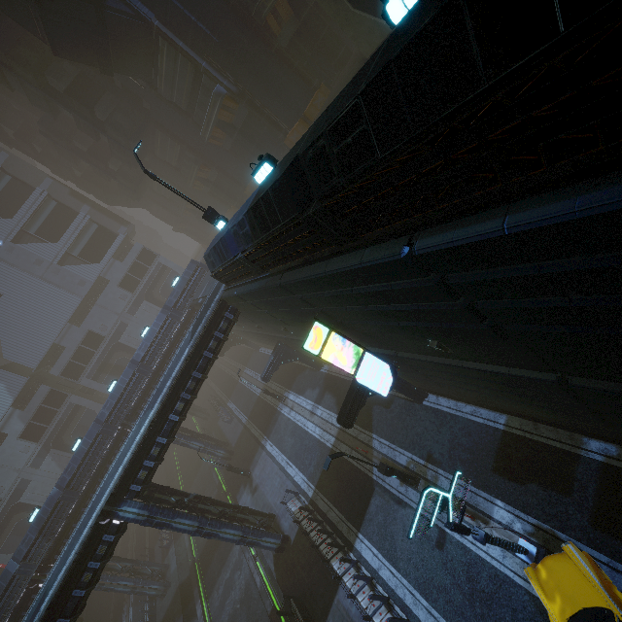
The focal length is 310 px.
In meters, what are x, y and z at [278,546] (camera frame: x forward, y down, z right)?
(20.89, 15.83, -2.19)

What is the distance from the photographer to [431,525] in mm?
8711

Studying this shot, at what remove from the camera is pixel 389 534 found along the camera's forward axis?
1584 centimetres

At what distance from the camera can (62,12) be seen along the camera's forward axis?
66.4ft

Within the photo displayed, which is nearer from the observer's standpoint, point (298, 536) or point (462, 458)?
point (462, 458)

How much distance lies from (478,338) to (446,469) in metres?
10.7

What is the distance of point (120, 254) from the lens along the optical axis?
53.9 meters

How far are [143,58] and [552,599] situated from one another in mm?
37669

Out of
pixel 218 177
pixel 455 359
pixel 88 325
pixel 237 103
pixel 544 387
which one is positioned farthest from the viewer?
pixel 88 325

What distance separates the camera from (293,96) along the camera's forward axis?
22922mm

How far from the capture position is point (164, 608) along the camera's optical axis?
3019cm

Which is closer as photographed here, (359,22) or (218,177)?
(359,22)

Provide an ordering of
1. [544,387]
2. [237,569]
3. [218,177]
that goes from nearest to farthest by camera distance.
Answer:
[544,387]
[237,569]
[218,177]

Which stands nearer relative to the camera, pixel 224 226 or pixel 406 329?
pixel 406 329

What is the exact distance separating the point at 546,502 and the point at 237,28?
102ft

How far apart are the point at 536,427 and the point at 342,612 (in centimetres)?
1336

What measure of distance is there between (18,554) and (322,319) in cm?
3453

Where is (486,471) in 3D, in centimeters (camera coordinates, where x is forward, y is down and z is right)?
(1370, 708, 773)

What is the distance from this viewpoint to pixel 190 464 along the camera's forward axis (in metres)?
47.4

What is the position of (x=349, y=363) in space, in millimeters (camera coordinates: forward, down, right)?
(12680, 2160, 1565)

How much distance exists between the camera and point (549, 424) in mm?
12703

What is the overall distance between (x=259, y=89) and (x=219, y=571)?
132ft

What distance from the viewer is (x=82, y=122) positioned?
3244cm
